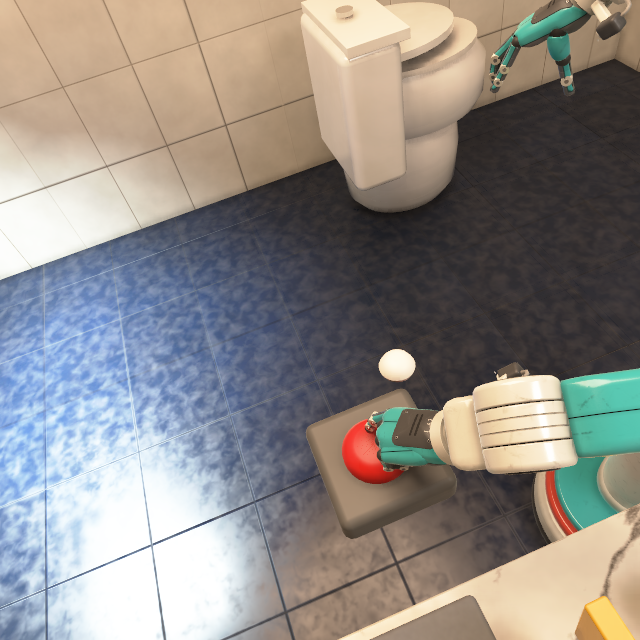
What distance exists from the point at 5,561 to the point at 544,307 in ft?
5.892

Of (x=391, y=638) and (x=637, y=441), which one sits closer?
(x=637, y=441)

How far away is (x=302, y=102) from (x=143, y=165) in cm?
70.3

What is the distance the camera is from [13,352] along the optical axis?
203.7cm

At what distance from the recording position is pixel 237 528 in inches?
57.75

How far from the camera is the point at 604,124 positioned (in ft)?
7.564

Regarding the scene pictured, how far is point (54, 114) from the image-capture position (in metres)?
1.937

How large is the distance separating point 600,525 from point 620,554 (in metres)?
0.027

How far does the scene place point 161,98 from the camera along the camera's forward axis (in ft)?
6.639

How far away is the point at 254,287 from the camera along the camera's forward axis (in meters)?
2.040

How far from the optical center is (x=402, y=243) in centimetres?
205.5

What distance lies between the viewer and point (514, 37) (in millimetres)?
553

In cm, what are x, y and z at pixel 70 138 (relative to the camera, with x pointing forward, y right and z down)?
(201.4, -93.6, -68.1)

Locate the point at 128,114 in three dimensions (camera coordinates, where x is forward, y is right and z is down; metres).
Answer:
(2.024, -0.722, -0.775)

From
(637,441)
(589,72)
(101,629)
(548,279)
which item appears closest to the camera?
(637,441)

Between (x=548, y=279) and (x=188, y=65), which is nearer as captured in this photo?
(x=548, y=279)

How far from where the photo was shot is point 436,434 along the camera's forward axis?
1.335 ft

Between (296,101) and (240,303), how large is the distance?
2.919 ft

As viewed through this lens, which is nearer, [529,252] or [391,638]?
[391,638]

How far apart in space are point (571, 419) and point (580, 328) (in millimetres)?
1492

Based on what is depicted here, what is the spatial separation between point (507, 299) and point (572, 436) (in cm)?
154.0

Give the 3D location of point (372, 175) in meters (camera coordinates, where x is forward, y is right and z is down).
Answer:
(1.692, 0.166, -0.456)

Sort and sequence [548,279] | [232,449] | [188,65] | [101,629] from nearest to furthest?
[101,629]
[232,449]
[548,279]
[188,65]
